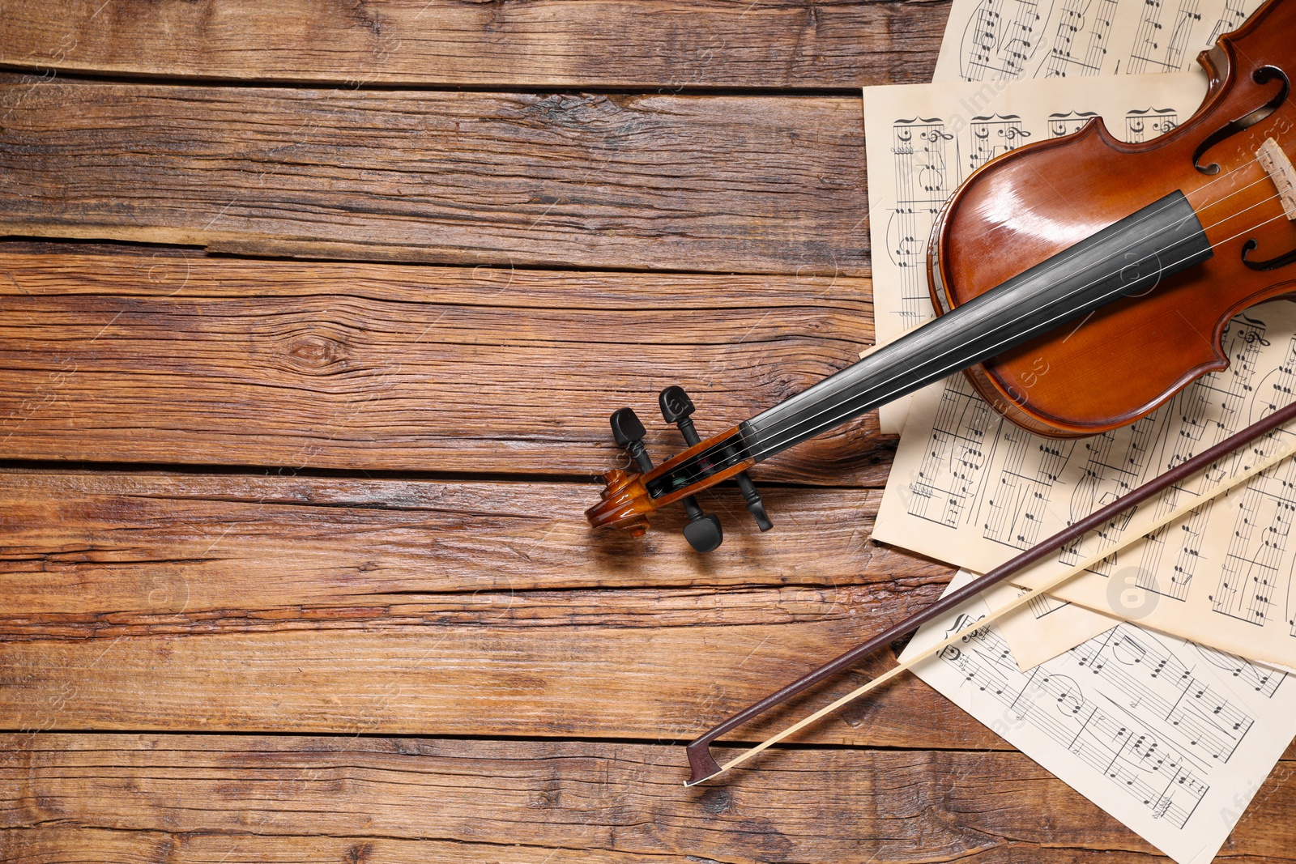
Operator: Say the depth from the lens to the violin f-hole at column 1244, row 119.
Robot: Maybe 54.1 centimetres.
